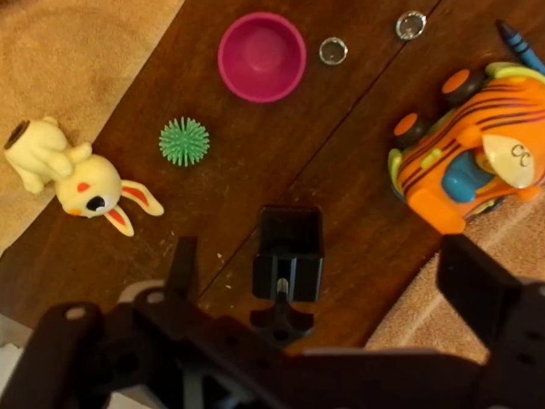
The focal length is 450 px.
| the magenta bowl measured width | 6.0 centimeters |
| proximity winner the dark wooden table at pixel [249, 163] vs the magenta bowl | the magenta bowl |
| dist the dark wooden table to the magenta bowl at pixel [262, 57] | 9.3 centimeters |
